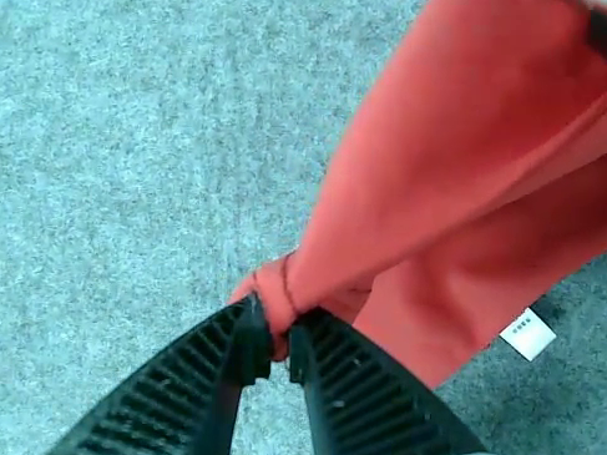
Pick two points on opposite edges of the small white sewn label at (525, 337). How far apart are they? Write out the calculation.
Real size ≈ 1.6 cm
Edge pixels: (514, 349), (542, 321)
Apparent size = sqrt((542 - 514)^2 + (349 - 321)^2) = 40 px
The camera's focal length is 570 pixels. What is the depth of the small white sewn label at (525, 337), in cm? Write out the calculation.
Distance = focal length * real size / apparent size = 570 * 1.6 / 40 = 22.8 cm
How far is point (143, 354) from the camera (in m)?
0.277
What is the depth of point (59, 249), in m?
0.290
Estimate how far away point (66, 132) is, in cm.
29.1
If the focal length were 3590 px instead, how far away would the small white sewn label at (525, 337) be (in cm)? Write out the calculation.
Distance = focal length * real size / apparent size = 3590 * 1.6 / 40 = 143.6 cm
